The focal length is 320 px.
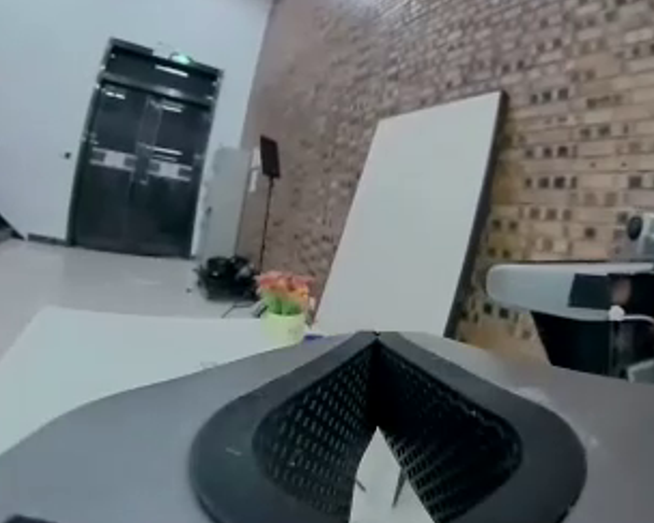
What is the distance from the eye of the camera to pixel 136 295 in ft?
10.93

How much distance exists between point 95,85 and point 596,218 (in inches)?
235.23

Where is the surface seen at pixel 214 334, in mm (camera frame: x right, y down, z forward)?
(-313, 210, 926)

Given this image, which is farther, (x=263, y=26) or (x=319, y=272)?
(x=263, y=26)

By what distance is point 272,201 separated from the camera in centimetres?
360.6

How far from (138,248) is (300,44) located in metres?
3.97

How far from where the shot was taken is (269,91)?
4.12 metres

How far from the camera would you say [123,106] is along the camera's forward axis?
4349 millimetres

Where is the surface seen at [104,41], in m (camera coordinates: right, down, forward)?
(-3.598, -3.103, 3.836)

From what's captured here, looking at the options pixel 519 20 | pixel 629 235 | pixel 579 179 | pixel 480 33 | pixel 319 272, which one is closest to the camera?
pixel 629 235

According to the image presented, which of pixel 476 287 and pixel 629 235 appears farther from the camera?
pixel 476 287

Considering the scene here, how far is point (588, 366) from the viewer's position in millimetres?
192

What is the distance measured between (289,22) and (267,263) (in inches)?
131.67

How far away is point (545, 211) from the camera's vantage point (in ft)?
3.55

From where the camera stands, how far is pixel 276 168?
10.158 feet

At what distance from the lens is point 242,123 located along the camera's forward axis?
17.213 feet

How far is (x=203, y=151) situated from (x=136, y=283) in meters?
2.50

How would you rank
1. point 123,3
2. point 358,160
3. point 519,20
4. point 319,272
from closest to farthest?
point 519,20 < point 358,160 < point 319,272 < point 123,3

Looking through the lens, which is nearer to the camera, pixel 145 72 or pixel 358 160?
pixel 358 160

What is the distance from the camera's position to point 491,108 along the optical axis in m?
1.17

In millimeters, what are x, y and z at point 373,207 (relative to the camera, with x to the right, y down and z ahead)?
(250, -288, 1748)

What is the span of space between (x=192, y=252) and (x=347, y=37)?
4283 millimetres

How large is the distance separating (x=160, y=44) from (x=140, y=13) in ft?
2.02
